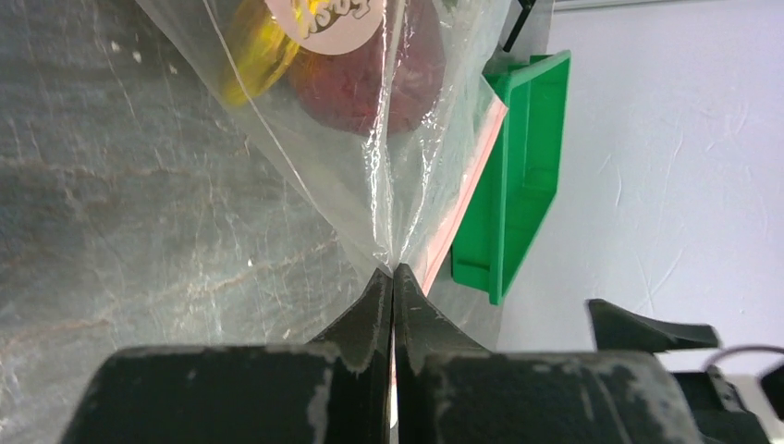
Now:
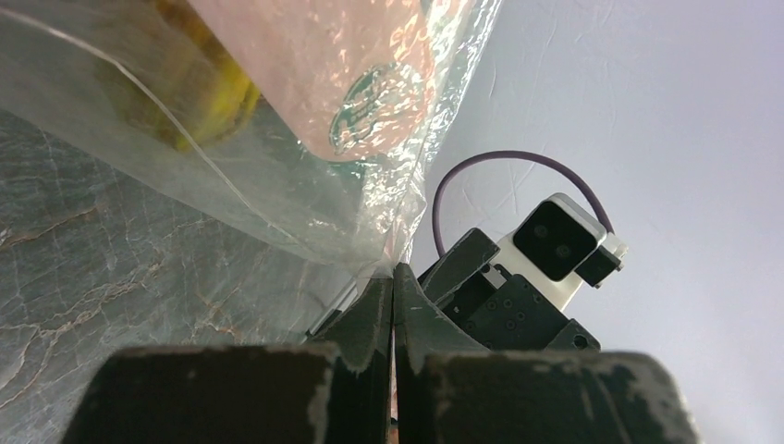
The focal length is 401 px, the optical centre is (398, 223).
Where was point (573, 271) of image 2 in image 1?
hidden
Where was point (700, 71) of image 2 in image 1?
out of view
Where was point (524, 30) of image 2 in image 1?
[648, 143]
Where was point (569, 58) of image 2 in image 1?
[702, 165]
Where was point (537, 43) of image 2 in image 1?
[663, 153]
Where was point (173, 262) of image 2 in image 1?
hidden
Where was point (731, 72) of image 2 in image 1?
out of view
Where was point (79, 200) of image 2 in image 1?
[315, 313]
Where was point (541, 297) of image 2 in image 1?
hidden
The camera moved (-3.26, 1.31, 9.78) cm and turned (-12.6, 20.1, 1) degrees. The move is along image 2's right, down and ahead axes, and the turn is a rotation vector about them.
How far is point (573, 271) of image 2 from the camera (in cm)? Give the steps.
Match in image 1: hidden, so can't triangulate
Depth ≈ 25.0 cm
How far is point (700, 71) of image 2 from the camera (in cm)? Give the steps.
Match in image 1: out of view, so can't triangulate
Depth ≈ 64.7 cm
